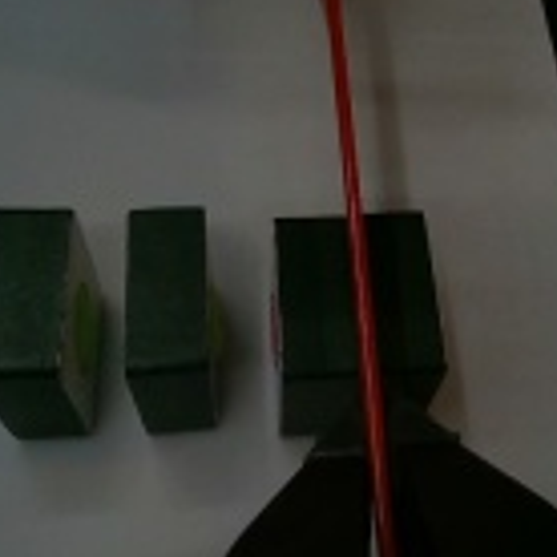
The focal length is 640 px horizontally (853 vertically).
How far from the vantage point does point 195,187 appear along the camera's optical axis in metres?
0.211

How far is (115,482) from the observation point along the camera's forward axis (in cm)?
18.1

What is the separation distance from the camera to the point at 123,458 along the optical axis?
0.601 ft

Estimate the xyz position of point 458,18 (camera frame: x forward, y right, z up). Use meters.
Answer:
(0.236, 0.067, 0.073)

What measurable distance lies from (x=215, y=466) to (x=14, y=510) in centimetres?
5.5

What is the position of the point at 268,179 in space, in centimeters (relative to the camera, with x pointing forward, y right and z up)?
(21.2, -0.3, 2.4)

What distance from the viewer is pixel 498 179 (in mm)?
215

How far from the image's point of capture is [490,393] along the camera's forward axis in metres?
0.190

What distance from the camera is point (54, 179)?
212 millimetres

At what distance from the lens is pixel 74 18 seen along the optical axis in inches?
9.13

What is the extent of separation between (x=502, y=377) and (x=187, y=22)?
0.142 meters

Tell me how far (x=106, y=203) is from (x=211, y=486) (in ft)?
0.249

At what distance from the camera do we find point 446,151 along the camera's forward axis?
0.217 m

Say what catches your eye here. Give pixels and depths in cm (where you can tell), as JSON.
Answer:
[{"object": "sushi roll", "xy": [316, 308]}, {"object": "white board", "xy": [86, 78], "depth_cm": 22.4}]

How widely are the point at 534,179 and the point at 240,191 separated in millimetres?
102
